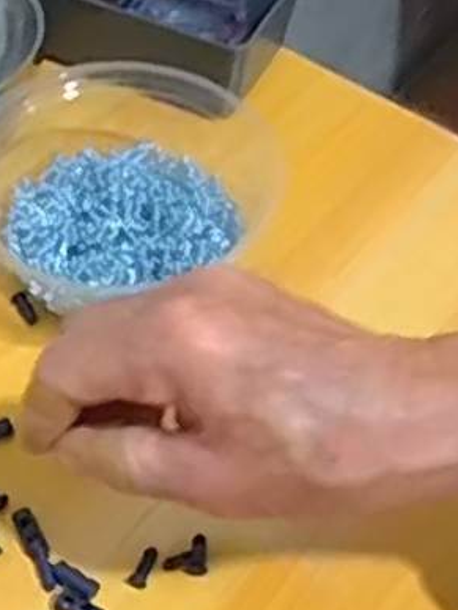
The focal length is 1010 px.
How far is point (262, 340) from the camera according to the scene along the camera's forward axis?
28.4 centimetres

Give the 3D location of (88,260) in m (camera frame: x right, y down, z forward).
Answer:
(-0.062, -0.020, 0.453)

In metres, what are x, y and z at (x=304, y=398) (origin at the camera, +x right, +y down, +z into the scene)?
(0.021, 0.026, 0.281)

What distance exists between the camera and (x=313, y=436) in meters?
0.279

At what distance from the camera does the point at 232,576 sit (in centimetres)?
38.3

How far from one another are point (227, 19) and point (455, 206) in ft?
0.535

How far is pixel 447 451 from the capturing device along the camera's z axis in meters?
0.281

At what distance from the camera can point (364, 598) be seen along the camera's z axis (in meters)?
0.380

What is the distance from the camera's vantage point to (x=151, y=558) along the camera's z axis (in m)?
0.383

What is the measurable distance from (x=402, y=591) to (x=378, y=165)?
0.864 feet

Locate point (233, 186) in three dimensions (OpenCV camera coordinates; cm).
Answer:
(0.2, -5.5, 47.6)

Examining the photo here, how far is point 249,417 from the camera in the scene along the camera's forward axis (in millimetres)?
278

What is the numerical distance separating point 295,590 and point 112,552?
0.235 ft

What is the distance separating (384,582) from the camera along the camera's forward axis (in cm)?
38.5

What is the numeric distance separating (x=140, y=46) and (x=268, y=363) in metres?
0.286

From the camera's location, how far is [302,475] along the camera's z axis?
10.99 inches
